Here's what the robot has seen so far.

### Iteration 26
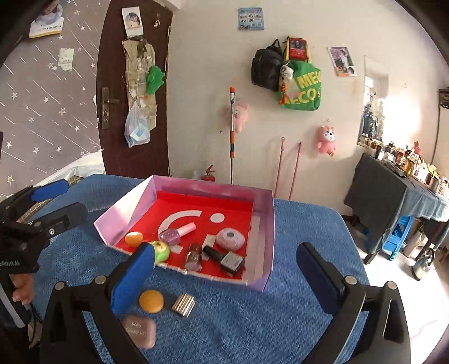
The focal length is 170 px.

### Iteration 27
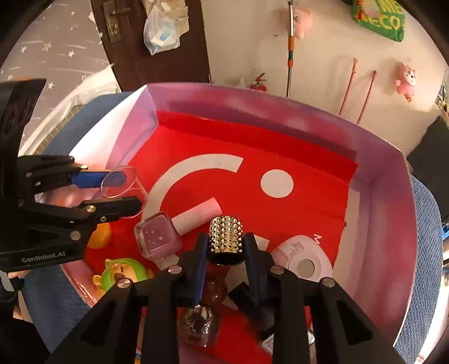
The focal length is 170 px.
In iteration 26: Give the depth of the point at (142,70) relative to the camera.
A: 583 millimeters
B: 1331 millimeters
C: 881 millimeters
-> C
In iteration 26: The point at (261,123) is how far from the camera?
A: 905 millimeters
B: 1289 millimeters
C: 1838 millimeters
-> B
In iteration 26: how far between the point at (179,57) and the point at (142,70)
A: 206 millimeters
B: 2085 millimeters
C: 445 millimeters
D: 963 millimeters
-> C
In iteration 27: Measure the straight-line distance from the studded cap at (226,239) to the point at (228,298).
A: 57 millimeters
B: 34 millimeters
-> A
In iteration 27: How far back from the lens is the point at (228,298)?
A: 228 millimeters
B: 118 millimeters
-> B
